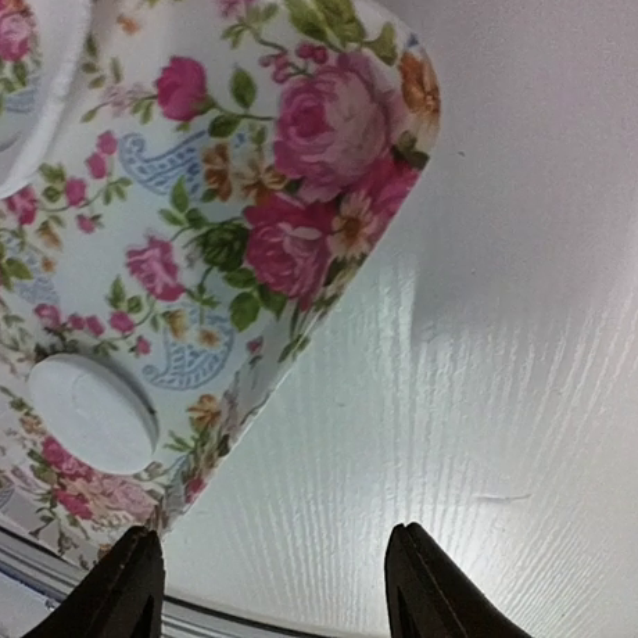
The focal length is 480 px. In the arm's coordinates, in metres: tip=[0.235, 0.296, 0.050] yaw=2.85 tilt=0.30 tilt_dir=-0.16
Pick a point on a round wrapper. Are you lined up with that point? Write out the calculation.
Round wrapper: at (95, 412)
Spot straight below the gripper: (337, 400)
Gap right in the image ≈ -0.082 m
Gap up in the image ≈ -0.018 m
Image right, in the arm's axes = (cos(yaw), sin(yaw)) = (cos(2.85), sin(2.85)) = (-0.958, 0.287)
Image up, in the arm's axes = (-sin(yaw), cos(yaw)) = (-0.287, -0.958)
Move = gap right × image right + gap up × image up = -0.082 × (-0.958, 0.287) + (-0.018) × (-0.287, -0.958) = (0.084, -0.006) m
Goal = tip + move = (0.235, 0.296) + (0.084, -0.006) = (0.319, 0.290) m
Distance to move = √(0.084² + (-0.006)²) = 0.084 m
Lined up (within 0.02 m)? 0.084 ≥ 0.02, so no
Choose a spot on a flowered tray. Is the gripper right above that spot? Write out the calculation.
Flowered tray: at (303, 180)
Spot straight below the gripper: (337, 400)
Gap right in the image ≈ -0.012 m
Gap up in the image ≈ 0.063 m
Image right, in the arm's axes = (cos(yaw), sin(yaw)) = (cos(2.85), sin(2.85)) = (-0.958, 0.287)
Image up, in the arm's axes = (-sin(yaw), cos(yaw)) = (-0.287, -0.958)
Move = gap right × image right + gap up × image up = -0.012 × (-0.958, 0.287) + 0.063 × (-0.287, -0.958) = (-0.007, -0.064) m
Goal = tip + move = (0.235, 0.296) + (-0.007, -0.064) = (0.228, 0.232) m
Distance to move = √((-0.007)² + (-0.064)²) = 0.064 m
Lined up (within 0.02 m)? 0.064 ≥ 0.02, so no
